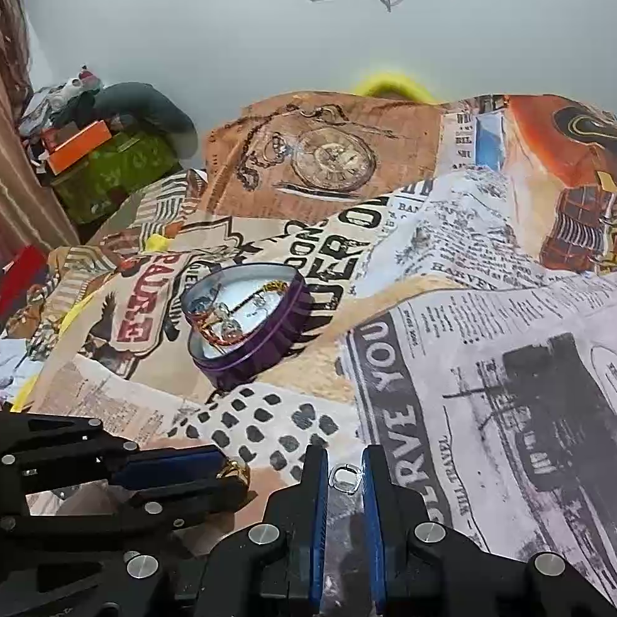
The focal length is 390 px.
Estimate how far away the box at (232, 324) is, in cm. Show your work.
Actual size ≈ 9.9 cm
Opposite edges: (188, 351), (305, 282)
Size in pixels = √((305 − 188)² + (351 − 282)²) = 136 px
Distance = focal length × actual size ÷ size in pixels = 390 × 9.9 ÷ 136 = 28.4 cm
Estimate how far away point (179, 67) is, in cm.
119.1
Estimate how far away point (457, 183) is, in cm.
36.9
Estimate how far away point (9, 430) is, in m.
0.136
